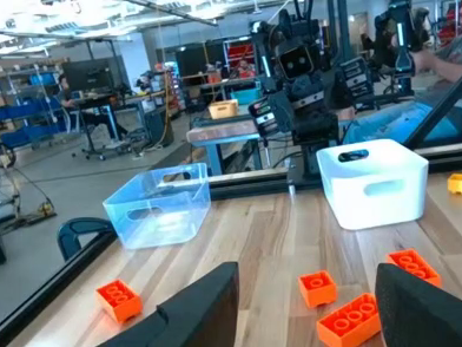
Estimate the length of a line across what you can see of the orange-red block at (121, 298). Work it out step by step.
Physical span ≈ 3.7 cm
Opposite edges: (104, 309), (133, 292)
Apparent span = √((133 - 104)² + (309 - 292)²) = 34 px
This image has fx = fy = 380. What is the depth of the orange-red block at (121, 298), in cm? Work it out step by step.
Distance = focal length · physical span / apparent span = 380 · 3.7 / 34 = 41.4 cm
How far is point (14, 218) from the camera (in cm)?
344.3
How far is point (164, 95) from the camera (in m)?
4.423
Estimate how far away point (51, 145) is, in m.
5.167
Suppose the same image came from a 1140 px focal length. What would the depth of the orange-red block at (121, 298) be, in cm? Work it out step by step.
Distance = focal length · physical span / apparent span = 1140 · 3.7 / 34 = 124.1 cm
